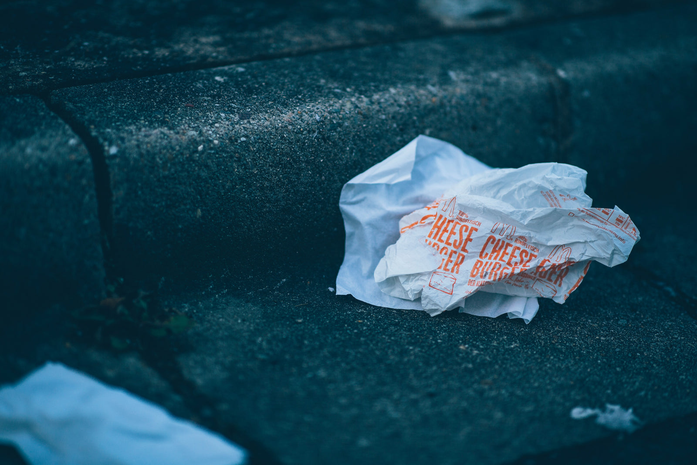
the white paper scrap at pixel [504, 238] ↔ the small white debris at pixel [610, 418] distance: 12.7 cm.
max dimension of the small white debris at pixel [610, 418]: 4.1 cm.
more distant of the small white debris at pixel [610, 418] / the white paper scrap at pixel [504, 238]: The white paper scrap.
